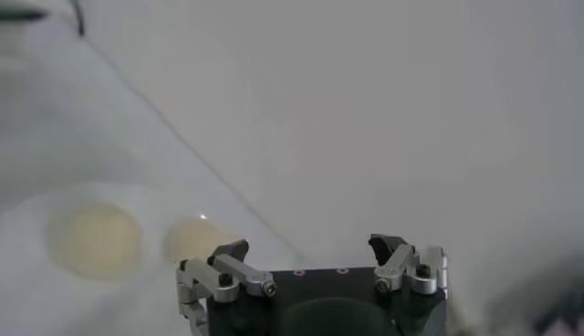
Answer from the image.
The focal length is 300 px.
Comparing point (136, 249) with point (267, 264), the nearer to the camera is point (136, 249).
Seen from the camera, point (449, 114) lies at a depth of 0.503 m.
The Euclidean distance from point (565, 49) to point (449, 114) measures 0.174 m.
The range from the camera to point (382, 204) is 0.577 m.
Point (445, 173) lies at roughly 0.534 m from the camera.
The straight-line distance between point (445, 173) and point (267, 264) is 0.359 m.
From the viewpoint of this photo, point (565, 49) is 0.440 m away.
In camera coordinates, point (464, 191) has a depth of 0.537 m.
